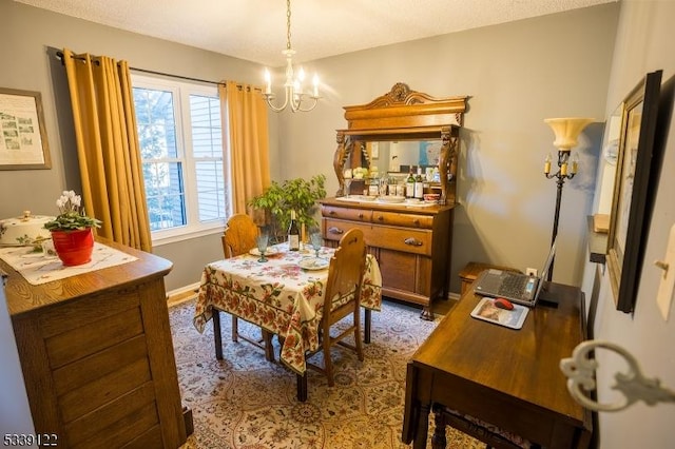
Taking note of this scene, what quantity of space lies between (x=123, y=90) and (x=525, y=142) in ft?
11.2

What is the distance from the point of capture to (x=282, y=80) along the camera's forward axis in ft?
14.1

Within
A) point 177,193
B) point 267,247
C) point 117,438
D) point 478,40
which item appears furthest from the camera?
point 177,193

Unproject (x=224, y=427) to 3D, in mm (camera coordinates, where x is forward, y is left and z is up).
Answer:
(1880, 612, -1096)

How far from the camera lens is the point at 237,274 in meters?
2.12

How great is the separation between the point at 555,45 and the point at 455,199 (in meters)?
1.43

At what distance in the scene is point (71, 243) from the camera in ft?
5.19

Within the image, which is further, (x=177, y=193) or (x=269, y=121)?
(x=269, y=121)

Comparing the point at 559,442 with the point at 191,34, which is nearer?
the point at 559,442

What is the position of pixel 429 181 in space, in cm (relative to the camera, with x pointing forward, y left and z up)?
(342, -91, 42)

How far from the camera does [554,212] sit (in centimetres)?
289

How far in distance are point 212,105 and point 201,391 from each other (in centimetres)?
288

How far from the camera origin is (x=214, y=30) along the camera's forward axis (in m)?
3.05

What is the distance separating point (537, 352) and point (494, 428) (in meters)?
0.30

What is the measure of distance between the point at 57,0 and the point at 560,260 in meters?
4.30

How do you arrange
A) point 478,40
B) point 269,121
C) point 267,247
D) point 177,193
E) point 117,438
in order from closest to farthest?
point 117,438, point 267,247, point 478,40, point 177,193, point 269,121

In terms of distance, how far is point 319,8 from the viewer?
104 inches

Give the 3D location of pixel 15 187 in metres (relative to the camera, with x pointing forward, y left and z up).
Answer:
(2.56, 2.37, 0.27)

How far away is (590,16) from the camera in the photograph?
2578 millimetres

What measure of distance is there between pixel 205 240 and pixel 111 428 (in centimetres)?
257

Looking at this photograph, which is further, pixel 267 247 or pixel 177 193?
pixel 177 193

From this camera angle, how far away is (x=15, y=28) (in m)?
2.46

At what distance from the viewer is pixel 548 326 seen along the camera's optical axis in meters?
1.35
